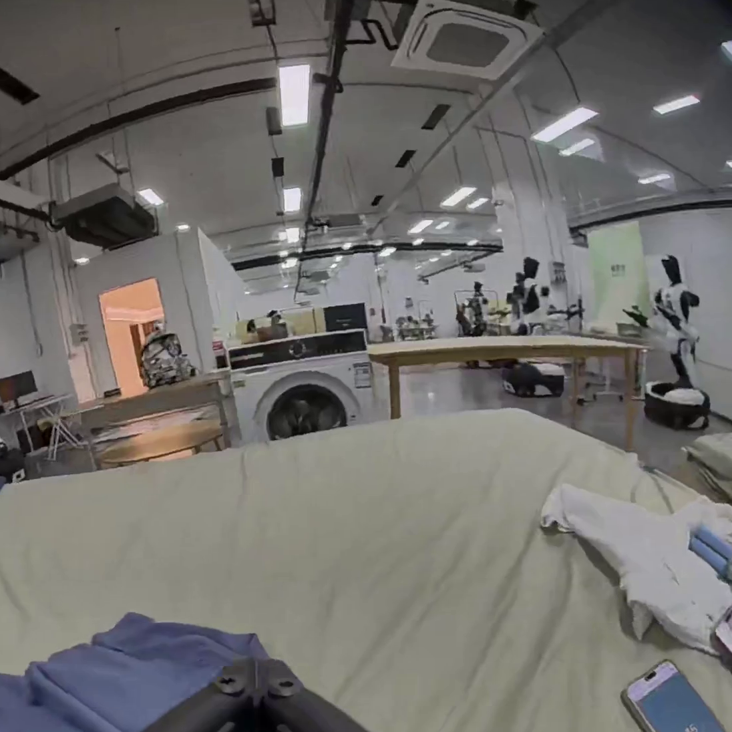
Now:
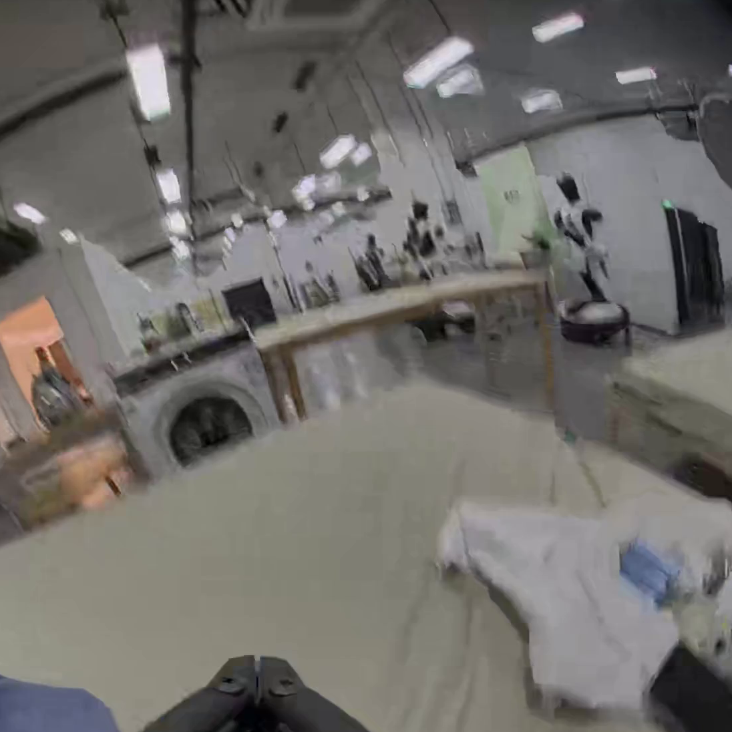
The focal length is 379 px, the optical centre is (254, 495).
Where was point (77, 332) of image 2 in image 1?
[178, 318]
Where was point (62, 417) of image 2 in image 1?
[167, 378]
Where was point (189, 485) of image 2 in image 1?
[288, 452]
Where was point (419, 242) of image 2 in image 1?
[523, 296]
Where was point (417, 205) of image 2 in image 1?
[528, 260]
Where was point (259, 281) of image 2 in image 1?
[360, 306]
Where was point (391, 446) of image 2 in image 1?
[493, 447]
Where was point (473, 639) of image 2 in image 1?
[571, 582]
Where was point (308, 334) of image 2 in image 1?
[411, 355]
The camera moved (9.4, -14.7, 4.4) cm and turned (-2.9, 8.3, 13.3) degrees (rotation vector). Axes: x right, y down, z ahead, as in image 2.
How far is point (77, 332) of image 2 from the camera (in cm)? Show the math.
Same point in image 1: (178, 318)
Lens distortion: too large to triangulate
Depth: about 547.9 cm
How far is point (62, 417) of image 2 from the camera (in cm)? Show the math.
Same point in image 1: (167, 378)
Lens distortion: too large to triangulate
Depth: about 159.8 cm
